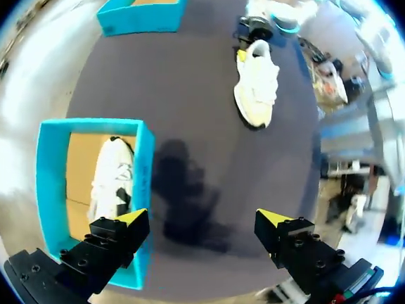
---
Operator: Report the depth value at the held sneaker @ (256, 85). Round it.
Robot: The held sneaker @ (256, 85) sits about 35 cm away.
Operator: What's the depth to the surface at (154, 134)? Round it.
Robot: It's about 38 cm away.
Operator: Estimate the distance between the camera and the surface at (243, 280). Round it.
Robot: Somewhere near 39 cm.
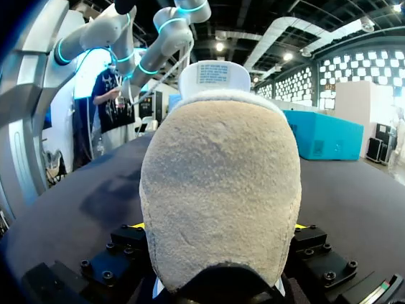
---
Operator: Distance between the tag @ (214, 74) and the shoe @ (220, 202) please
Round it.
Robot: Somewhere around 13 cm.
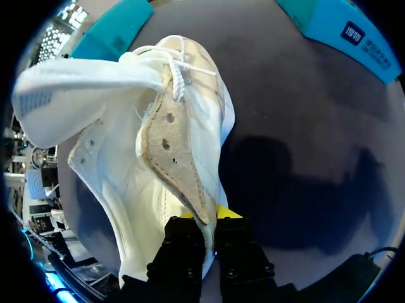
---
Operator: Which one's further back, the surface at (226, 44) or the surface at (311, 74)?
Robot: It would be the surface at (226, 44).
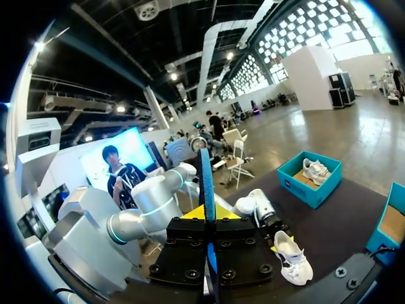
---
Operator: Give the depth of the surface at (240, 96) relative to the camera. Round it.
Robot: Somewhere near 761 cm.
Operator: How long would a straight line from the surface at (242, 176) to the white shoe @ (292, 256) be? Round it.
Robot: approx 256 cm
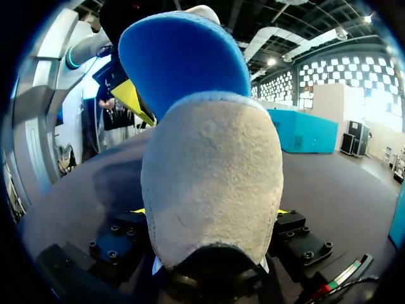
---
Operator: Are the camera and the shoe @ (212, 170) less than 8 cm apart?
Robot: Yes.
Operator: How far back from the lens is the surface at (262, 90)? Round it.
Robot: It's about 656 cm away.
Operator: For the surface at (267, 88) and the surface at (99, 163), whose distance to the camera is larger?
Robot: The surface at (267, 88) is deeper.
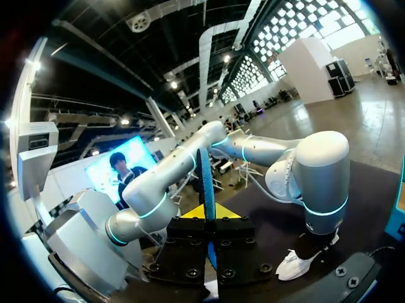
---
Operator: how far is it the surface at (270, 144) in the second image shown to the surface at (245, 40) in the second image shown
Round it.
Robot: Best guess: 671 cm.
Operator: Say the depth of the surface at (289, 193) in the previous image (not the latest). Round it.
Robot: Maybe 19 cm.
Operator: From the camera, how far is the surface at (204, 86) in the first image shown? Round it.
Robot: The depth is 41 cm.
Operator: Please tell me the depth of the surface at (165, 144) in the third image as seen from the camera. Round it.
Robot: The depth is 6 cm.
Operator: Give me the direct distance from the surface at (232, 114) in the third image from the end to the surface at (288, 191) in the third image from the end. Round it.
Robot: Just about 759 cm.
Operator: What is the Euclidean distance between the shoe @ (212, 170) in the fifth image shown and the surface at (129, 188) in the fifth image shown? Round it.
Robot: It's about 20 cm.
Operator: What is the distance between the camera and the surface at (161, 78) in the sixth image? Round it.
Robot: About 534 cm.
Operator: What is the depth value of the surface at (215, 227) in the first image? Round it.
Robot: It's roughly 39 cm from the lens.
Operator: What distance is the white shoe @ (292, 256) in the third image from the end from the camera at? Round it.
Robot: Maybe 33 cm.
